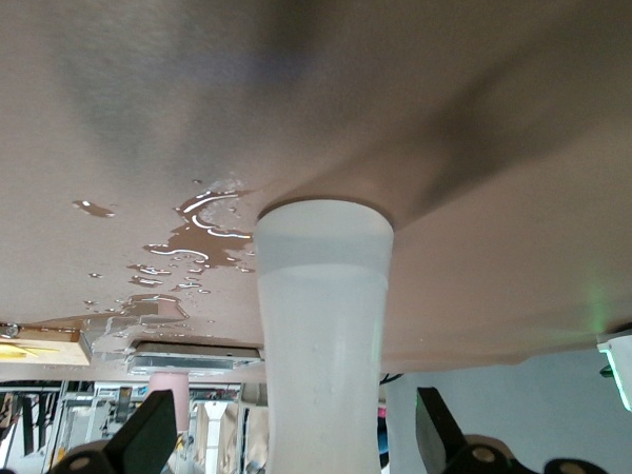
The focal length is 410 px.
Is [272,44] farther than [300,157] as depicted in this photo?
No

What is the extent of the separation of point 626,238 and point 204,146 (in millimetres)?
229

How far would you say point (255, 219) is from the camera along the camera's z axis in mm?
203

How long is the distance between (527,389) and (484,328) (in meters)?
1.19

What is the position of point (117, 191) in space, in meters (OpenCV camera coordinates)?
(-0.085, -0.020, 0.176)

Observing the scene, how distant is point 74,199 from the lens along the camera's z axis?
0.602 ft

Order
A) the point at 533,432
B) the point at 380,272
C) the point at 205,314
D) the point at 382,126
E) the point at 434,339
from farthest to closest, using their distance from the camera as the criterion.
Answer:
1. the point at 533,432
2. the point at 434,339
3. the point at 205,314
4. the point at 380,272
5. the point at 382,126

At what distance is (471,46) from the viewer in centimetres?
10.4

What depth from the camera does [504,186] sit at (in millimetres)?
171

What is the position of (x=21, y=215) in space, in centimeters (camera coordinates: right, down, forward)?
(-14.3, -1.0, 19.9)

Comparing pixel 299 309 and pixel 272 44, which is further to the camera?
pixel 299 309

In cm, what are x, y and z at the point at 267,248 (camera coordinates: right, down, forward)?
(-2.3, 0.5, 19.0)

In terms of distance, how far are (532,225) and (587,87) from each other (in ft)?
0.34

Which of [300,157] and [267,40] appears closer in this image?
[267,40]

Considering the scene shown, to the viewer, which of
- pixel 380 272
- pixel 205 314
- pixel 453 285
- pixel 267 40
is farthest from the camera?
pixel 205 314

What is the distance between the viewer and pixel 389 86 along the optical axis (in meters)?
0.12

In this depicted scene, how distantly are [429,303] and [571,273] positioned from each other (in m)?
0.12

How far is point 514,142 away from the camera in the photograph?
142 mm

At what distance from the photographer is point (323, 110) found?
12.7 centimetres

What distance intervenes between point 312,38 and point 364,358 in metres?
0.12

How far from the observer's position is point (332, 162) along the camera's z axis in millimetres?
155

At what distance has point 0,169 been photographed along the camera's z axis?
0.525 ft

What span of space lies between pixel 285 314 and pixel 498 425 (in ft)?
5.49
